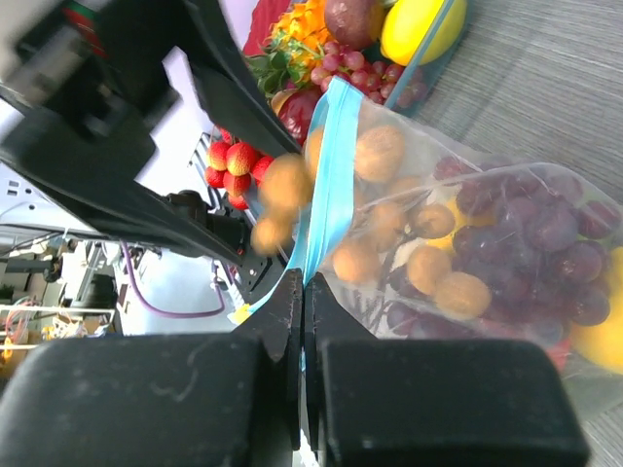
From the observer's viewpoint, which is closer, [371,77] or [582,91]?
[582,91]

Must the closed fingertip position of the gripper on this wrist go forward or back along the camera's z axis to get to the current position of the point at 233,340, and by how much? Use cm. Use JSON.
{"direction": "back", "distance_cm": 11.2}

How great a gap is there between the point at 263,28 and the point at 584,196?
0.560 metres

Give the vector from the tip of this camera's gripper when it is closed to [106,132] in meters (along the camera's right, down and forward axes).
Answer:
(-0.094, -0.065, 0.028)

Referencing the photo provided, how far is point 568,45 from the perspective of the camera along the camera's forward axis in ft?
1.028

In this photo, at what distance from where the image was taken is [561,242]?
243mm

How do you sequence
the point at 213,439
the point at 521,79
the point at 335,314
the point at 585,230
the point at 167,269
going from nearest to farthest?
1. the point at 213,439
2. the point at 335,314
3. the point at 585,230
4. the point at 521,79
5. the point at 167,269

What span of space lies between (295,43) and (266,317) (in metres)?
0.405

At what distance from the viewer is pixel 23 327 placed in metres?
3.332

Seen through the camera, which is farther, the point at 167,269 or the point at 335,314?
the point at 167,269

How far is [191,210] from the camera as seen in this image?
0.543 m

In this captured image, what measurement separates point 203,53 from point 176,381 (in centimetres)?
19.2

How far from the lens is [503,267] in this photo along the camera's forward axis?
9.49 inches

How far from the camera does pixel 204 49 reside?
0.185 metres

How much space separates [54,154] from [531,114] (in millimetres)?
349

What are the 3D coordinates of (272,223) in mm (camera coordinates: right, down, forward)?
(-21, -5, 194)

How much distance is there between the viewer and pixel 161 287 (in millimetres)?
882

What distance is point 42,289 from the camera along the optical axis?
344.7 cm

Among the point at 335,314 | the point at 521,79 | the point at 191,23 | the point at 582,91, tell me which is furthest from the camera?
the point at 521,79

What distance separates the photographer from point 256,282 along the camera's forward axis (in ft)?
1.904

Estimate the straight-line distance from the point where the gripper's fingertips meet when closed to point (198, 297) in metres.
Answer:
0.635

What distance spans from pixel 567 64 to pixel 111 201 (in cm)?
35.5

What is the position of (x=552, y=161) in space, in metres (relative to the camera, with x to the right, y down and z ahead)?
(0.196, -0.059, 0.309)

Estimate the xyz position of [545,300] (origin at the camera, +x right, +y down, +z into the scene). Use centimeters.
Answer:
(14.8, 4.3, 24.1)

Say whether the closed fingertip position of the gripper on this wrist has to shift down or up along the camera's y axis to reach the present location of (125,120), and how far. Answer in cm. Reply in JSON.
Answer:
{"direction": "up", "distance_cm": 7.3}

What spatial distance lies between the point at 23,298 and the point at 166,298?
346.9 cm

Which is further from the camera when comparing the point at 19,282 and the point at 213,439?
the point at 19,282
